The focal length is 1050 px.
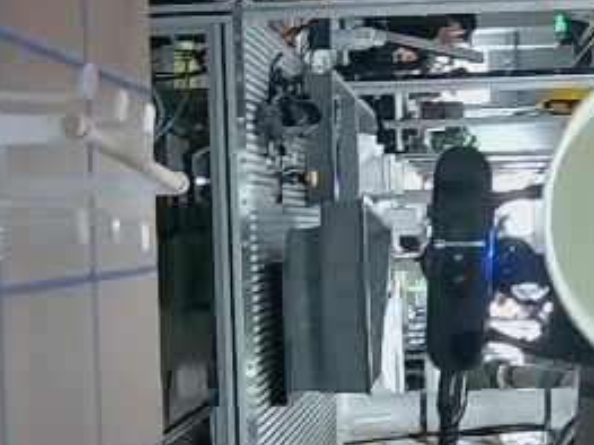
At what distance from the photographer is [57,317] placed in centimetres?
110.9

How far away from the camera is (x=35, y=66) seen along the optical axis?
107.9 cm

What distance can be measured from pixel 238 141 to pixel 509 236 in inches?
66.05

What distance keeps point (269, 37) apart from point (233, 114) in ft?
0.897

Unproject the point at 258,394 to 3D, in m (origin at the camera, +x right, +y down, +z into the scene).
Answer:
(-0.074, 0.342, 2.118)

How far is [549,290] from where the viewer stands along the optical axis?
1.324 feet

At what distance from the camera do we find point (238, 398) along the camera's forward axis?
2.029 m

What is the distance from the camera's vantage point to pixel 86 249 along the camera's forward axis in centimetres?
119.7

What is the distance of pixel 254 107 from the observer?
2.154 meters

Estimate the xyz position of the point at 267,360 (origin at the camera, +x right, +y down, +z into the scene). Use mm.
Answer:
(-58, 284, 2185)

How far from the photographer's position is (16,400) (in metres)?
1.015

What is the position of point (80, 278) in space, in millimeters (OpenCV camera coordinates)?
(-232, 61, 1174)

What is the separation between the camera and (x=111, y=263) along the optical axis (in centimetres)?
126.9

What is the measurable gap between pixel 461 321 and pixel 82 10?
2.933 feet

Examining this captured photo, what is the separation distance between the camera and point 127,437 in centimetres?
130.4
